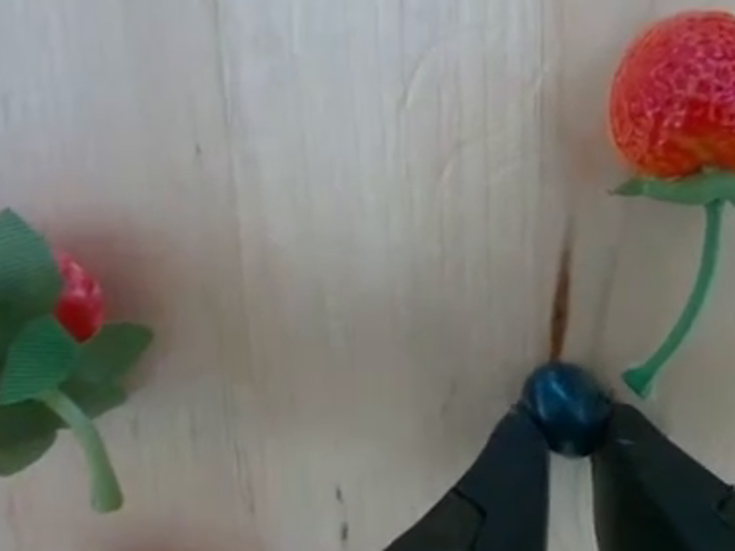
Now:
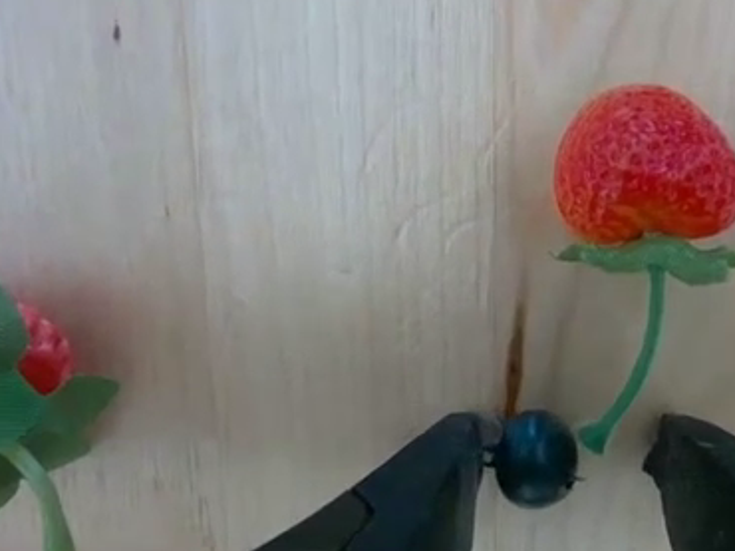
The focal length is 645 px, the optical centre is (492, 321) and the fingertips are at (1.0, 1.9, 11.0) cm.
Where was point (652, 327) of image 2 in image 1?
[706, 266]
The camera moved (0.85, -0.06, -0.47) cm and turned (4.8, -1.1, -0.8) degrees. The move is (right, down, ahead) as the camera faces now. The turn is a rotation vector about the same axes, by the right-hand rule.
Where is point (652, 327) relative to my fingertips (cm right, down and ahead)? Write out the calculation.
Same point in image 1: (706, 266)
Lens distortion: small
With the camera's turn undone = (706, 266) rotated by (-4.8, 1.1, 0.8) degrees = (719, 323)
Parallax in x = 719 - 652 = 67 px
Pixels from centre = 719 - 492 = 227 px
Depth = (focal length · move right - pixels from centre · move ahead) / parallax = (645 · 0.85 - 227 · (-0.47)) / 67 = (548.25 - (-106.69)) / 67 = 654.94 / 67 = 9.8 cm
Right of the camera = (x - centre x) · depth / focal length = (652 - 492) · 9.8 / 645 = 2.4 cm
Down from the camera = (y - centre y) · depth / focal length = (327 - 321) · 9.8 / 645 = 0.1 cm
From the fingertips = (right, down, depth) - fingertips = (2.4, 0.1, 9.8) - (1.0, 1.9, 11.0) = (1.4, -1.8, -1.2) cm
Is that point where the fingertips would close? no
